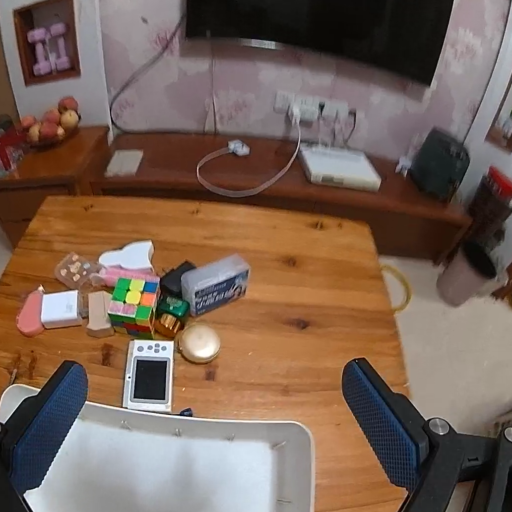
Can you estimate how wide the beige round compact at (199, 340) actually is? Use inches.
2.0 in.
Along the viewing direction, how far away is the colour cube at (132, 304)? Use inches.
14.0 in.
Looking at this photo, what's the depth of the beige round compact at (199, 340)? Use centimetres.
37.0 cm.
